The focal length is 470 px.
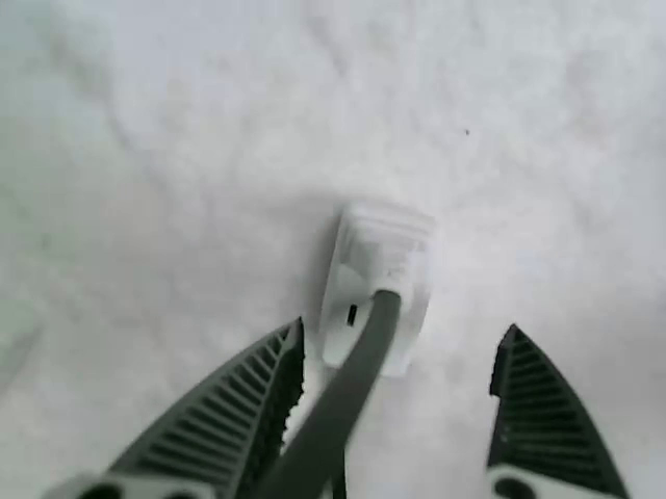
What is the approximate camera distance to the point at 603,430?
0.168 m

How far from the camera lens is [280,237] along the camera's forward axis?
0.506 feet

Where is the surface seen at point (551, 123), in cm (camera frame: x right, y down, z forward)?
(6.8, -4.0, 14.7)

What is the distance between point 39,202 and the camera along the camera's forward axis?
15.2cm

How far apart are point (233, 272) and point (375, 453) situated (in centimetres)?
8.2

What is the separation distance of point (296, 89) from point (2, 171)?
97 mm

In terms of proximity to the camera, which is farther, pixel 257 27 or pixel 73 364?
pixel 73 364

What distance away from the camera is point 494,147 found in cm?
14.9

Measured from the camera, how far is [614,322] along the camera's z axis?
0.525 feet

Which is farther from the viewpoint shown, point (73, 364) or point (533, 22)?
point (73, 364)

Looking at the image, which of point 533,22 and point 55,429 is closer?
point 533,22

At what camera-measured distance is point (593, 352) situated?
162mm

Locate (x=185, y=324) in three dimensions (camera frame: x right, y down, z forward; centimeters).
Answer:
(-5.0, 2.5, 16.0)

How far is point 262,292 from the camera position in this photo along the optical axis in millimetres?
158

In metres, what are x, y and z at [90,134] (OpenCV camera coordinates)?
(-0.076, -0.036, 0.148)

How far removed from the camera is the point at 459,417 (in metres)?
0.167

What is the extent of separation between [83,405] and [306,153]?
0.386 feet

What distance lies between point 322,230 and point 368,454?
3.28 inches

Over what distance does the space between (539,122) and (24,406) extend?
0.652 feet

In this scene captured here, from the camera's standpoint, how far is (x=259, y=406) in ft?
0.317

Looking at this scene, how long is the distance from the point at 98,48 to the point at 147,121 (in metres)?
0.025
